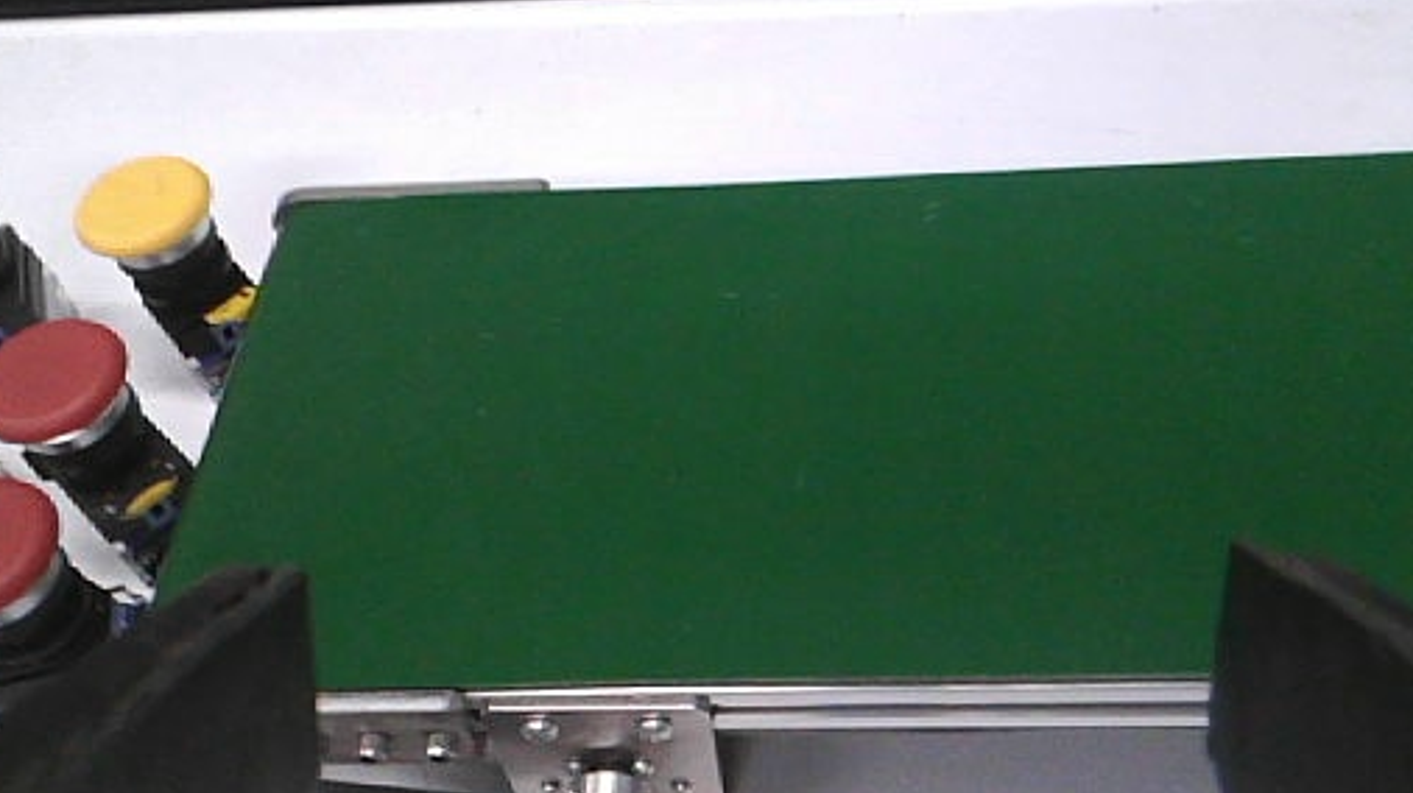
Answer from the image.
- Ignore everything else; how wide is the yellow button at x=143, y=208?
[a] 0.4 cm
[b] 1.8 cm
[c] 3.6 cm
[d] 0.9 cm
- [c]
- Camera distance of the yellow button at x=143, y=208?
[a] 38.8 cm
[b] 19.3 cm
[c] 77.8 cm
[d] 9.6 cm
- [a]
